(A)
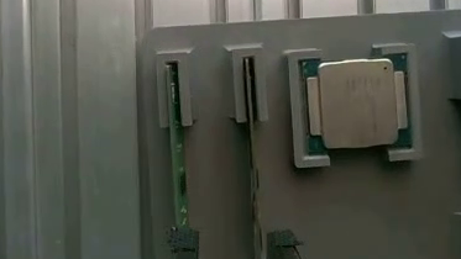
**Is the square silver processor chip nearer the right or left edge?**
right

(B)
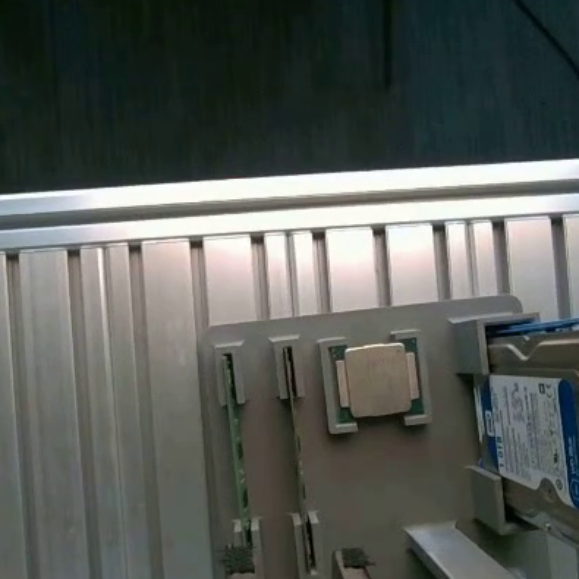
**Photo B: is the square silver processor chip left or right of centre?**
right

